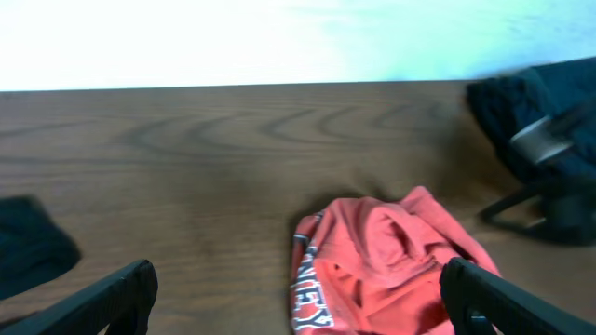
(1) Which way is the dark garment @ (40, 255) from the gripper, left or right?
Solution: left
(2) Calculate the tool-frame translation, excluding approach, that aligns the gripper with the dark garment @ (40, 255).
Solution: 0.269 metres left, 0.146 metres down
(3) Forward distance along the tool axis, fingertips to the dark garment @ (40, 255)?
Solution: 0.167 metres
